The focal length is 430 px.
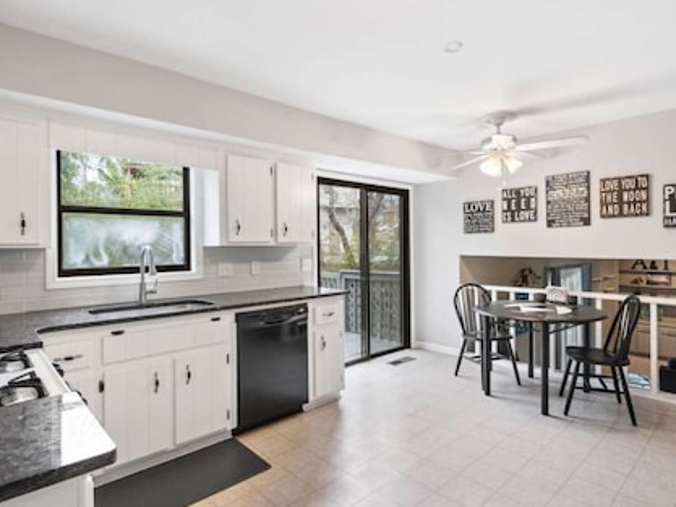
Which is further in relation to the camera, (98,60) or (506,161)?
(506,161)

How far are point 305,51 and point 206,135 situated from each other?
1.02 m

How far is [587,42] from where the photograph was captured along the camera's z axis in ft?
7.85

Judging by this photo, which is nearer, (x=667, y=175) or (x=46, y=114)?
(x=46, y=114)

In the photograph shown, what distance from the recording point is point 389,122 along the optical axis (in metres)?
3.94

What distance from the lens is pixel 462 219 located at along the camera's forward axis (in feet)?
16.4

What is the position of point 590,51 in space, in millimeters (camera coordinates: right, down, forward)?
(1512, -1207, 2494)

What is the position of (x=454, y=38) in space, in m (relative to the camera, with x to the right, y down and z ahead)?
(0.66, -1.21, 2.37)

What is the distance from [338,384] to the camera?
366cm

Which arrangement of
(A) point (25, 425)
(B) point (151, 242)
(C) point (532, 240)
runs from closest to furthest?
1. (A) point (25, 425)
2. (B) point (151, 242)
3. (C) point (532, 240)

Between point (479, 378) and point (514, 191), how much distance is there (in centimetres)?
200

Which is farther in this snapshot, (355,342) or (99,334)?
(355,342)

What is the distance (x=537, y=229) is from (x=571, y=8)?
2666 mm

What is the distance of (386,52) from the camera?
2.56 metres

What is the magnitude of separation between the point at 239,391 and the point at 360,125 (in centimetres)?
259

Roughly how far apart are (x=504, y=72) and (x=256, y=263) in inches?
96.6

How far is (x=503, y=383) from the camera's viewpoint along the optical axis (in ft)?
13.4

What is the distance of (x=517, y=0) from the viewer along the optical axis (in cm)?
201

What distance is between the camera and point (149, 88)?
277cm

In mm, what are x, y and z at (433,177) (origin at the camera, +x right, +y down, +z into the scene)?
(1137, -895, 4979)

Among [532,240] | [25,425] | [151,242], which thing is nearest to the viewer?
[25,425]

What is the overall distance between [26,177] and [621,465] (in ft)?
12.7

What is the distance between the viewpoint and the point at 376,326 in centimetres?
520
